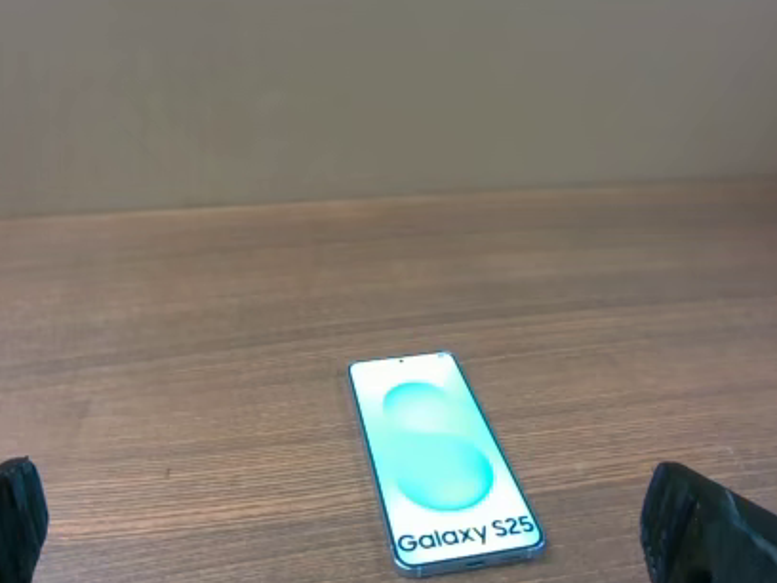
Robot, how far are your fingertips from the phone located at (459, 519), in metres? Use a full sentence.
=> From the end effector fingertips to the phone located at (459, 519) it is 0.217 metres.
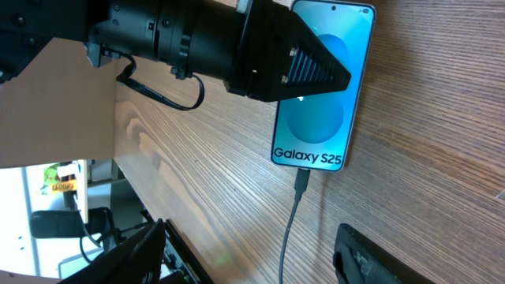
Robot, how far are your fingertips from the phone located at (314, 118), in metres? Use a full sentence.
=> From the end effector fingertips to the phone located at (314, 118) it is 0.136 metres.
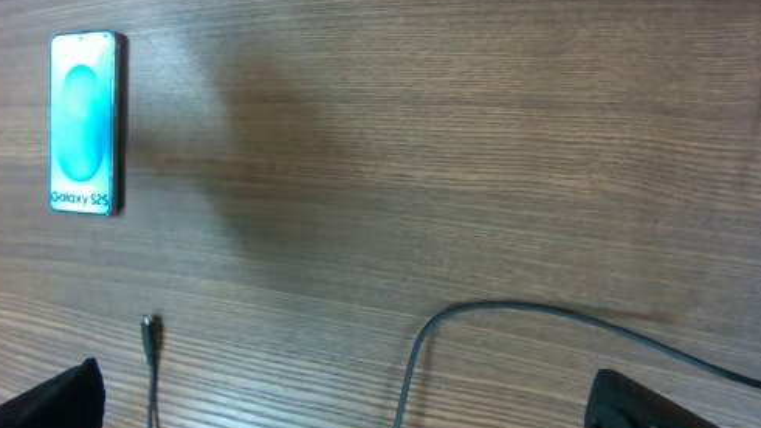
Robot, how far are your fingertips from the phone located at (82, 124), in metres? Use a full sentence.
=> From the end effector fingertips to the phone located at (82, 124) it is 0.387 metres.
